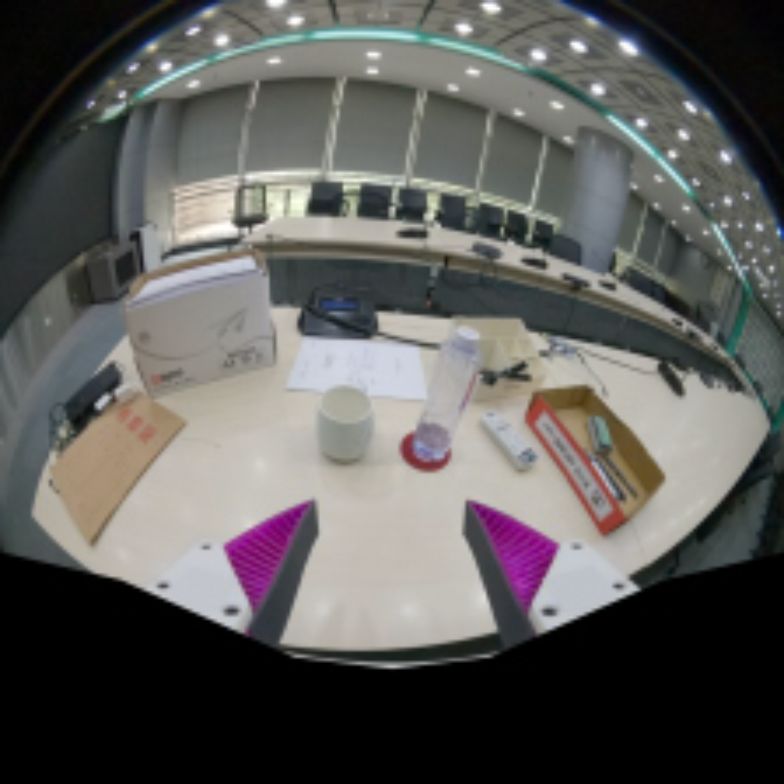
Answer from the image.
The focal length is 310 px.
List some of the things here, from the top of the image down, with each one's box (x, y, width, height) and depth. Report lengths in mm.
1. black office chair: [357, 182, 35, 38], 4117 mm
2. black office chair: [308, 182, 38, 35], 3901 mm
3. black office chair: [231, 182, 39, 49], 3854 mm
4. black office chair: [396, 189, 31, 31], 4276 mm
5. black office chair: [438, 192, 28, 39], 4327 mm
6. black office chair: [472, 203, 32, 35], 4581 mm
7. black office chair: [504, 210, 24, 35], 4902 mm
8. black office chair: [532, 220, 21, 32], 5157 mm
9. black office chair: [546, 234, 35, 32], 2972 mm
10. white cardboard box: [126, 248, 150, 148], 490 mm
11. black desk phone: [298, 287, 80, 53], 806 mm
12. clear plastic bottle: [413, 326, 67, 136], 402 mm
13. white paper sheet: [287, 336, 140, 63], 677 mm
14. white ceramic cup: [315, 385, 59, 77], 511 mm
15. red cardboard box: [525, 385, 140, 151], 549 mm
16. white remote control: [483, 413, 56, 56], 569 mm

